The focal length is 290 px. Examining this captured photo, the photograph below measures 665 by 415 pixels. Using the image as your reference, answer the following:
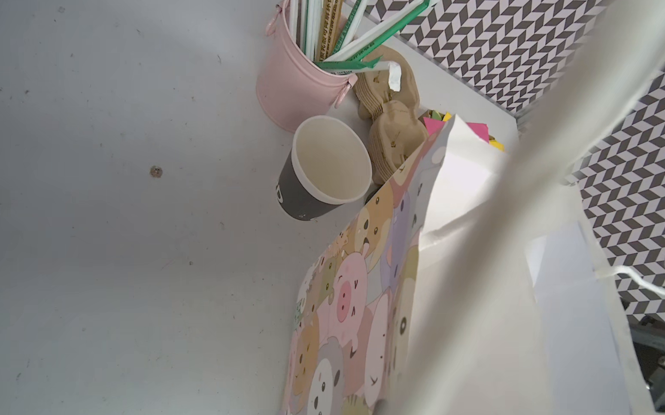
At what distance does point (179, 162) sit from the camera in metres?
0.36

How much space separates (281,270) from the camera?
1.193ft

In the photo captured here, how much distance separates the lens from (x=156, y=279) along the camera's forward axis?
0.31 metres

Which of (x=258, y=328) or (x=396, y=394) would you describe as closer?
(x=396, y=394)

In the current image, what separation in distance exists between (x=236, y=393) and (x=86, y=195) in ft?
0.74

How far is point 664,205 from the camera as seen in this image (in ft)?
1.72

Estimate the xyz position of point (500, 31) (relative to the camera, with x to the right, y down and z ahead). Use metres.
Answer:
(0.375, -0.364, 0.634)

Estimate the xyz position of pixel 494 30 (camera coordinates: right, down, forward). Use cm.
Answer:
(36.0, -36.4, 63.2)

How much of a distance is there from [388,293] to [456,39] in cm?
71.0

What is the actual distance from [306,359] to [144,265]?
191mm

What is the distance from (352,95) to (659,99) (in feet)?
2.33

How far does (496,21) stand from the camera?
2.019ft

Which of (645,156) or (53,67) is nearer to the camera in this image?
(53,67)

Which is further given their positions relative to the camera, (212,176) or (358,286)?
(212,176)

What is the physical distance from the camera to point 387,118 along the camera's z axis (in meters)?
0.44

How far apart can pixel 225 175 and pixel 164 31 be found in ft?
0.55

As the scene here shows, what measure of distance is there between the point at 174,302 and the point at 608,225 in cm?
90.7

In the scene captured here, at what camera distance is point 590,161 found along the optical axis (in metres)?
0.68

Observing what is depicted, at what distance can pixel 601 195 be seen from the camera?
0.64 m

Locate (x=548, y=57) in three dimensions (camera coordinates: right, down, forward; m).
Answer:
(0.529, -0.348, 0.675)

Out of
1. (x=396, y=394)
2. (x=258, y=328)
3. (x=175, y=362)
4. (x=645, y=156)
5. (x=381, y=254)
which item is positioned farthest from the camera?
(x=645, y=156)

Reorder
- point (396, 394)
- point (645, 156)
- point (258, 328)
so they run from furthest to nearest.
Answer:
point (645, 156) → point (258, 328) → point (396, 394)

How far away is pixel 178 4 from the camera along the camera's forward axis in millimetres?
424
